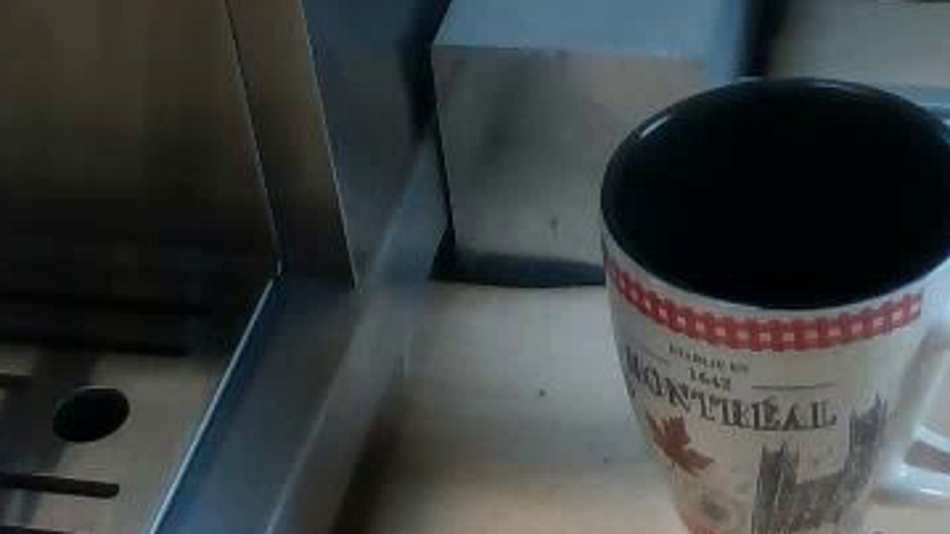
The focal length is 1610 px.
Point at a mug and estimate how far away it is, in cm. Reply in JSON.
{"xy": [792, 323], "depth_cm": 33.4}
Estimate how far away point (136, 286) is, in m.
0.428
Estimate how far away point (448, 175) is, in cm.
48.7
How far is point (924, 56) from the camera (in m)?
0.555
